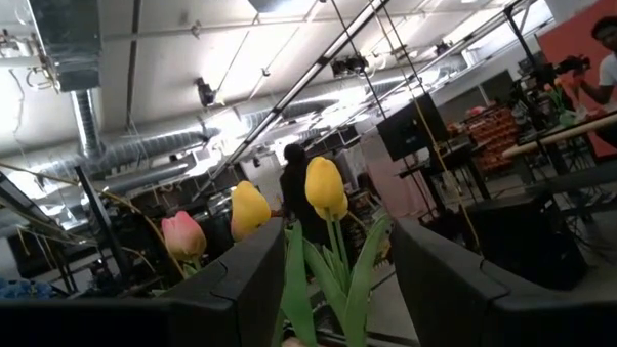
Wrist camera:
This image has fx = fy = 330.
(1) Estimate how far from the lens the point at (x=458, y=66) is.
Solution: ~16.0 ft.
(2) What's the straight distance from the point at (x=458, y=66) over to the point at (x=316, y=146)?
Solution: ~8.0 ft.
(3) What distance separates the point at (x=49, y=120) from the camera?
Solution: ~11.1 ft.
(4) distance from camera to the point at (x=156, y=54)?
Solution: ~10.8 ft.
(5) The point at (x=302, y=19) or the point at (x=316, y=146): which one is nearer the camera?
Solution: The point at (x=302, y=19).
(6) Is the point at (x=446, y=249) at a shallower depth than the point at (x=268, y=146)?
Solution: Yes.
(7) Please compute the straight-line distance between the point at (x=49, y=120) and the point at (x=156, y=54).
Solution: ~4.3 ft.
